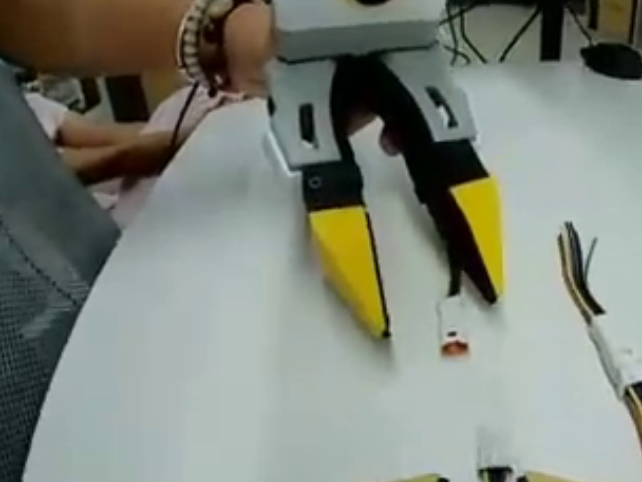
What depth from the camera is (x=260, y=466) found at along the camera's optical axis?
0.456 feet

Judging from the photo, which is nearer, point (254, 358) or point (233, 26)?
point (254, 358)

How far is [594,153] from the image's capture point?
26.3 centimetres

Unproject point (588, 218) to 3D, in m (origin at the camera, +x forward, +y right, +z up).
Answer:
(0.204, 0.138, 0.014)

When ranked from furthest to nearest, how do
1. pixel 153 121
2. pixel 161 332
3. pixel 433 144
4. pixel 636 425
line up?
pixel 153 121, pixel 161 332, pixel 433 144, pixel 636 425

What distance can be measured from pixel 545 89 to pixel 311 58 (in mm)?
301

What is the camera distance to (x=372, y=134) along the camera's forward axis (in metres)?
0.35

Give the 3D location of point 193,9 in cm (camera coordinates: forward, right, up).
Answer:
(24.1, -8.9, 13.8)

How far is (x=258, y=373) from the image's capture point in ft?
0.57

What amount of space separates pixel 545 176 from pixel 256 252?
0.583 ft

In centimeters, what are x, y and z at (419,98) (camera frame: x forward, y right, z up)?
(18.9, 4.0, 6.4)

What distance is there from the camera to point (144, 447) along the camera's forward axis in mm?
157

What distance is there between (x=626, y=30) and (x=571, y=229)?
5.05m

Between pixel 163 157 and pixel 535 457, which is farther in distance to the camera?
pixel 163 157

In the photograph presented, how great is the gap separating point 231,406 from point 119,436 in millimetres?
56

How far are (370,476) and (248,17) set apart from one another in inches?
9.19

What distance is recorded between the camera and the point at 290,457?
139 mm

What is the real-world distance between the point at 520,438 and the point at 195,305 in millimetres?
164

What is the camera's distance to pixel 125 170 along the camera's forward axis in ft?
2.49

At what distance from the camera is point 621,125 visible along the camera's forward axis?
297 mm

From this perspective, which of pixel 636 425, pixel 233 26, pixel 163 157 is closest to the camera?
pixel 636 425

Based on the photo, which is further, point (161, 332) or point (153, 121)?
point (153, 121)

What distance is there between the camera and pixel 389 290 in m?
0.19
